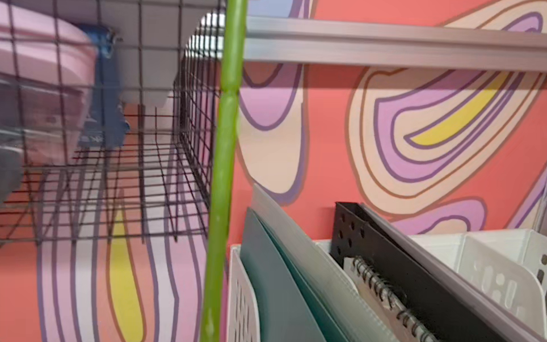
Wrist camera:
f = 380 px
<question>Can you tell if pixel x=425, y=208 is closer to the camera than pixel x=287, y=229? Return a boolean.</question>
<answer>false</answer>
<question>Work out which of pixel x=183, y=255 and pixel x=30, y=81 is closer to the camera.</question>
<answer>pixel x=30, y=81</answer>
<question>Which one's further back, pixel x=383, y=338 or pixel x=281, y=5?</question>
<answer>pixel x=281, y=5</answer>
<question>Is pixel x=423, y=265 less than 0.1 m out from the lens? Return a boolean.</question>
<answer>false</answer>
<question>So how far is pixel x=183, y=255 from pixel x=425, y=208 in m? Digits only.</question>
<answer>0.260</answer>
